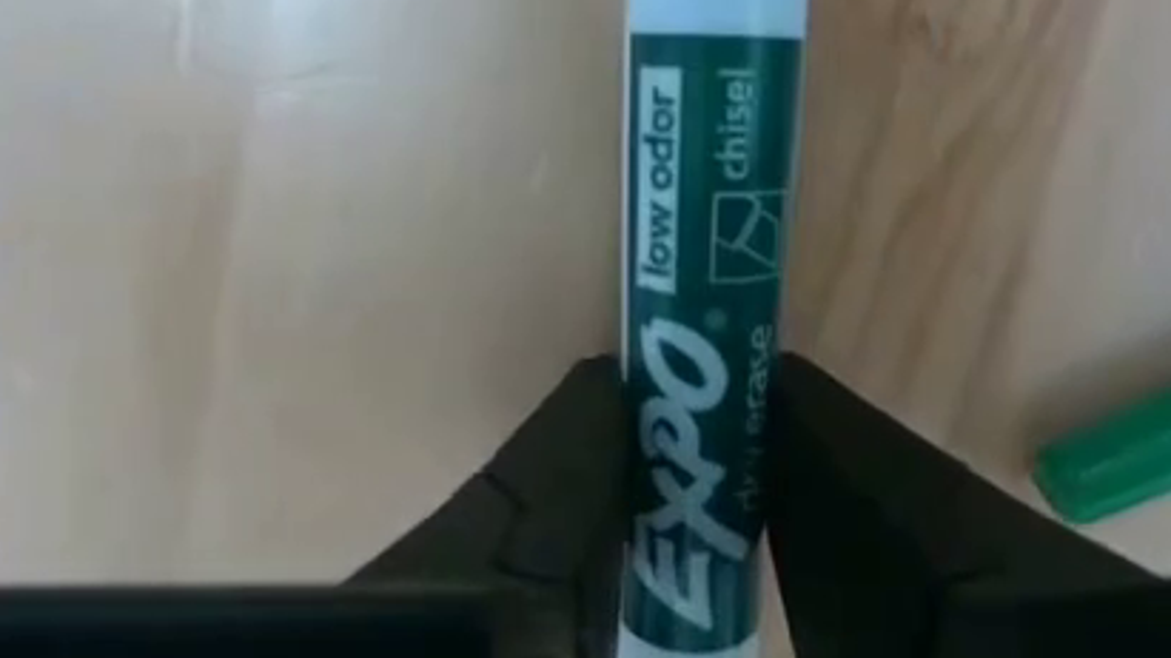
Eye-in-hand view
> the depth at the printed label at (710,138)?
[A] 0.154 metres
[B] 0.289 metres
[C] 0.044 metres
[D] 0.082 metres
D
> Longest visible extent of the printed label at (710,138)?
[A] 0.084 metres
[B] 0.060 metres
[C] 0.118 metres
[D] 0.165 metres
B
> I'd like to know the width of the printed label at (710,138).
0.014 metres
